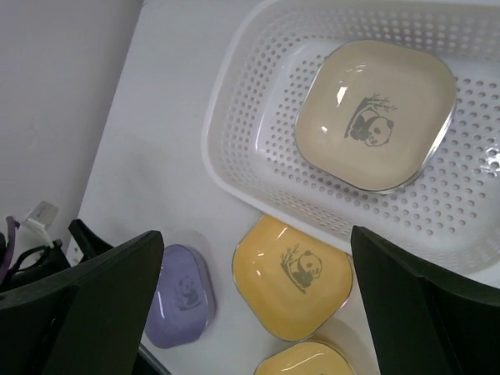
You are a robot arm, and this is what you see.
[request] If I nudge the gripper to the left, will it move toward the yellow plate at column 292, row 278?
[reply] no
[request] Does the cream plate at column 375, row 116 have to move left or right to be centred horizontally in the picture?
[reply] left
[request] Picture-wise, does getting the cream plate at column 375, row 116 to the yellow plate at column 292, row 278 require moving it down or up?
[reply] down
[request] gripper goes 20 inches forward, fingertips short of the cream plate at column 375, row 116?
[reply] no
